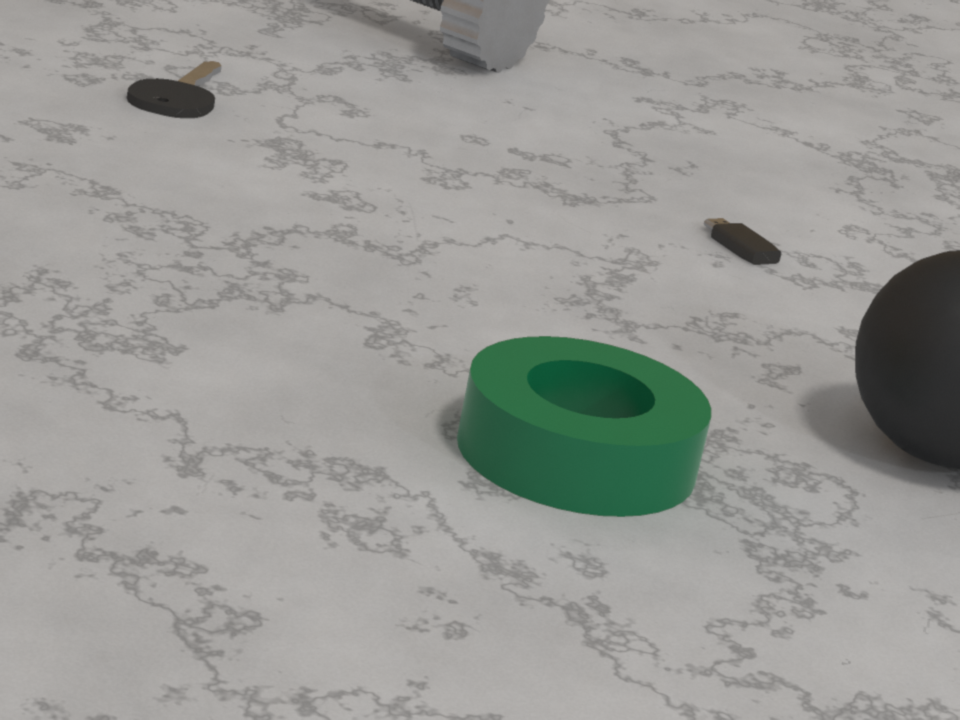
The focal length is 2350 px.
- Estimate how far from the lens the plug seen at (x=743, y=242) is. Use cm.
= 73.0
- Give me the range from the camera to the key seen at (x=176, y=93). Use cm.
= 77.0
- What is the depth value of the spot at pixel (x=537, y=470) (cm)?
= 55.2
